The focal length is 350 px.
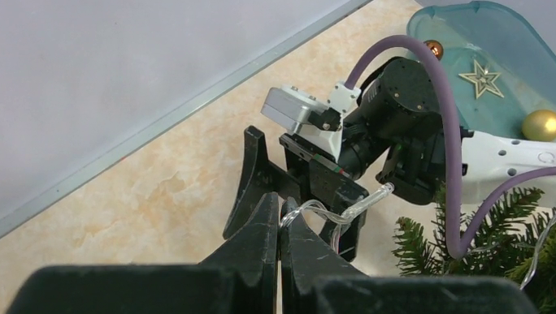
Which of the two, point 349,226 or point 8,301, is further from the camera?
point 8,301

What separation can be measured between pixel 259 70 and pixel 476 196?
41.7cm

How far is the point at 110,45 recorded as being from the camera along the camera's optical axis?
16.22 inches

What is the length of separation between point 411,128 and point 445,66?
0.447m

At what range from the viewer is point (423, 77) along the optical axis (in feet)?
1.019

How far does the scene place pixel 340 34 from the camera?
0.690 metres

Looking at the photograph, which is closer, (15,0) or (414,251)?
(414,251)

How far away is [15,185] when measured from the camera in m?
0.458

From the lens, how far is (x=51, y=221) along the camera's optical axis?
471 mm

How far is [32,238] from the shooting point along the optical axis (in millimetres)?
459

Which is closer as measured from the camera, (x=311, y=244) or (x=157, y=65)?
(x=311, y=244)

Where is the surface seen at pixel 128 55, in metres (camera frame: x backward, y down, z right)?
(-0.443, -0.128, -0.188)

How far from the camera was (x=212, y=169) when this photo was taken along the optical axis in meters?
0.532

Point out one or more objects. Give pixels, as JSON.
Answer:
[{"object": "clear wire", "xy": [367, 201]}]

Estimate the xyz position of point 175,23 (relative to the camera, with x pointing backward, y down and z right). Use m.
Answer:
(-0.460, -0.174, -0.135)

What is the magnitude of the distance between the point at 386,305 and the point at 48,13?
0.409 metres

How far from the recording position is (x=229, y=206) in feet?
1.673

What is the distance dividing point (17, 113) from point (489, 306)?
0.474 meters
